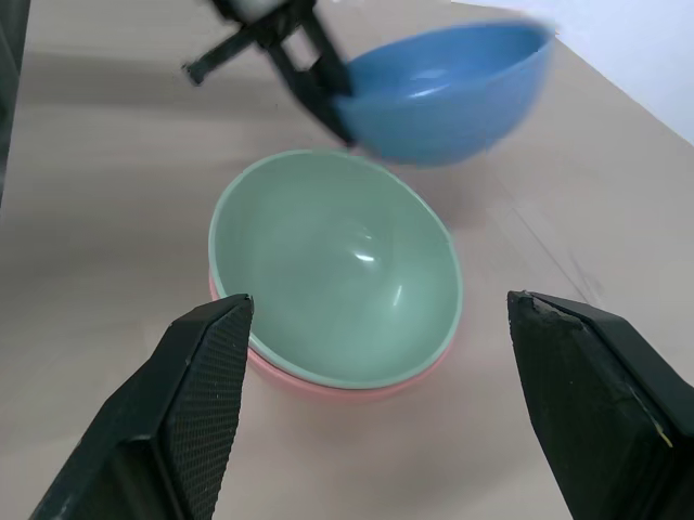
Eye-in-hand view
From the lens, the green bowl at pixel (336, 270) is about 26.9 centimeters away.
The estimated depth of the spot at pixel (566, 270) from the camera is 34.6 centimeters.
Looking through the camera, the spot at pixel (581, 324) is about 7.3 centimeters away.
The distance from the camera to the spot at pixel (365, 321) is 25.9 centimeters.
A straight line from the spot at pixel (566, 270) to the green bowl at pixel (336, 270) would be 20.2 centimeters long.
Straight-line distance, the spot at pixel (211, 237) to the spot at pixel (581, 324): 15.3 centimeters.
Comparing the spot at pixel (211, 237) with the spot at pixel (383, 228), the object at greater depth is the spot at pixel (383, 228).
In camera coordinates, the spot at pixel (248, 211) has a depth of 22.8 centimeters.
